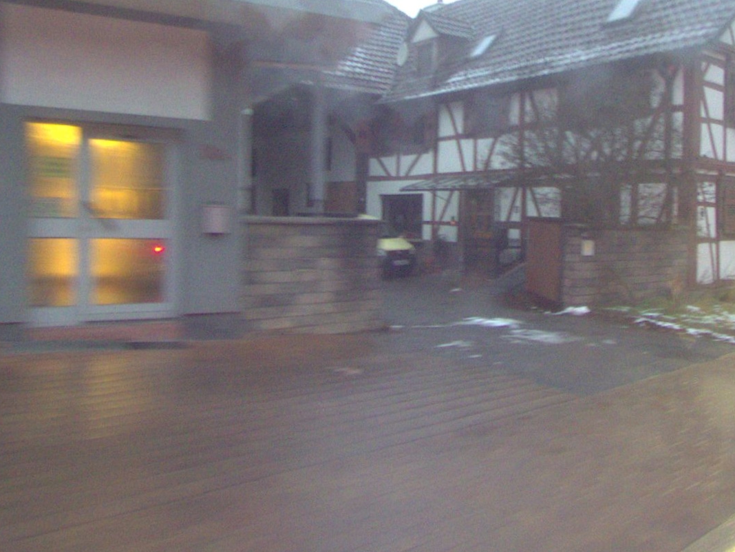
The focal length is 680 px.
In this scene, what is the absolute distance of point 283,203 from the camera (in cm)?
2627

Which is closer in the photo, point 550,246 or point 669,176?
point 550,246

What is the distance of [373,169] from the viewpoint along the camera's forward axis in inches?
824

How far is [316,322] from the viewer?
8.29 m

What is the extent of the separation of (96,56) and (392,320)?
497 centimetres

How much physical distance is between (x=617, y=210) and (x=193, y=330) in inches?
391

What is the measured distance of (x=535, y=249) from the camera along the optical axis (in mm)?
12945

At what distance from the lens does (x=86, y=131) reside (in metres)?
6.95

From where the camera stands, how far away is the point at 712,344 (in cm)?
860

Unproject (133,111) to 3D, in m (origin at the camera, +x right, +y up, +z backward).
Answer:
(-2.37, 1.61, -6.93)

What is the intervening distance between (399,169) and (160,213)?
13.1 m

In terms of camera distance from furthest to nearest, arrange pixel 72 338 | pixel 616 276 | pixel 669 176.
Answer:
1. pixel 669 176
2. pixel 616 276
3. pixel 72 338

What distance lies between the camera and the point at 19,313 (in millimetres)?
6639

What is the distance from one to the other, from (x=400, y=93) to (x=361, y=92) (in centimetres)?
185

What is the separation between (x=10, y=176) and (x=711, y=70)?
12.1 meters

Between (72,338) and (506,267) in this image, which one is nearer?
(72,338)

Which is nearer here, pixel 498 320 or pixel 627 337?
pixel 627 337

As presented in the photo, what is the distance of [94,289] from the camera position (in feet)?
23.4

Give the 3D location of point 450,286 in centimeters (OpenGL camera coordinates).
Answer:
(193, -22, -1581)

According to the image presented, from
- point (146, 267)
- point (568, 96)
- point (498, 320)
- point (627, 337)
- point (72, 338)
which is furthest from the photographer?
point (568, 96)

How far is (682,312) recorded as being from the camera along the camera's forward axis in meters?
10.1

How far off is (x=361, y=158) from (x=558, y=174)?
9467mm

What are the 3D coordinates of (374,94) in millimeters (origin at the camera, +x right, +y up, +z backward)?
(226, 5314, -20600)
